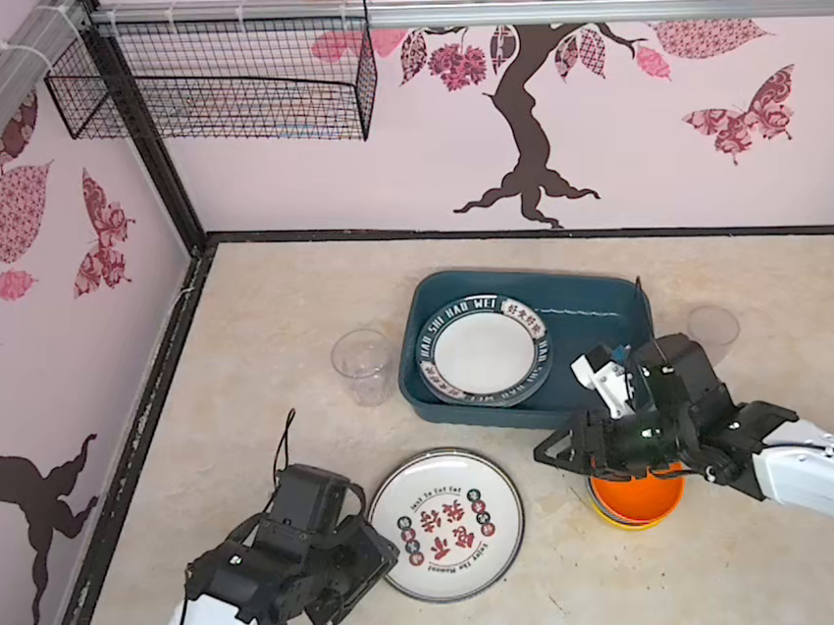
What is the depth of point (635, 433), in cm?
74.0
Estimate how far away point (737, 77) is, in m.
1.064
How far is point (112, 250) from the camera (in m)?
1.034
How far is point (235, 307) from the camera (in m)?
1.156
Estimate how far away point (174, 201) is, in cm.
117.7
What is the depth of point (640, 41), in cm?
101.7
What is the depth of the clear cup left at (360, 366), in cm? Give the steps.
Edge pixels: (360, 327), (360, 404)
Real span ≈ 11.2 cm
Span in the image = 404 - 327 = 77 px
Focal length ≈ 710 px
Distance = focal length * real span / span in the image = 710 * 11.2 / 77 = 103.3 cm
